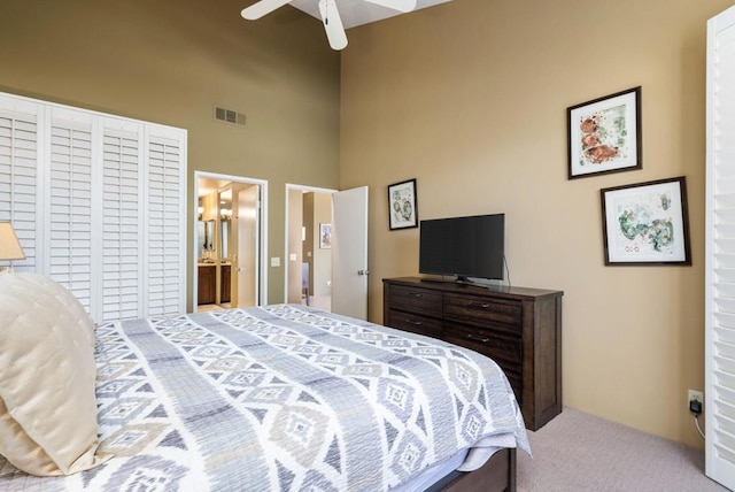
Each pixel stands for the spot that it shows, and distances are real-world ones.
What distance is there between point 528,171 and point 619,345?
150 centimetres

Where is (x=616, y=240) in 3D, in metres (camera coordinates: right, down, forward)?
(1.78, -0.04, 2.54)

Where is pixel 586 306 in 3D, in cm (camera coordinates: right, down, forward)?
(166, 46, 270)

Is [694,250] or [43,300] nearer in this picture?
[43,300]

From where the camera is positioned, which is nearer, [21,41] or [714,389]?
[714,389]

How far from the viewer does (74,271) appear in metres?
2.96

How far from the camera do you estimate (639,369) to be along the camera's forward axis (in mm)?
2443

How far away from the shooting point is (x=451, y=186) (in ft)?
12.1

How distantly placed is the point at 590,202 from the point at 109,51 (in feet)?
14.6

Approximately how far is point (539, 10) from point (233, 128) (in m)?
3.28

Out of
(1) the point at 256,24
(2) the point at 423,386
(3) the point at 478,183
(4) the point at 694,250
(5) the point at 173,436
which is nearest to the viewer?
(5) the point at 173,436

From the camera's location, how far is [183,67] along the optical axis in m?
3.77

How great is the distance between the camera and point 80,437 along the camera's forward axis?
830mm

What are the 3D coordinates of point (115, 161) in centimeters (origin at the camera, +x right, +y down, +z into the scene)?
(-226, -76, 318)

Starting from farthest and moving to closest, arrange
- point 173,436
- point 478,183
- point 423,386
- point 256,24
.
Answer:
point 256,24 > point 478,183 > point 423,386 > point 173,436

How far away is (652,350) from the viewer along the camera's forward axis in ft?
7.82

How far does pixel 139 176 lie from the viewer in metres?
3.27

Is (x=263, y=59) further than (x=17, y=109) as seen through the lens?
Yes

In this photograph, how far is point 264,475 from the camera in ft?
2.99

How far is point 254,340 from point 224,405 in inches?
28.1

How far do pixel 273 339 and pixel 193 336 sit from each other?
0.45m

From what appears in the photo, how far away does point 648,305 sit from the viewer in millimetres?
2402

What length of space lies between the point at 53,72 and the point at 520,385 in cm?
464
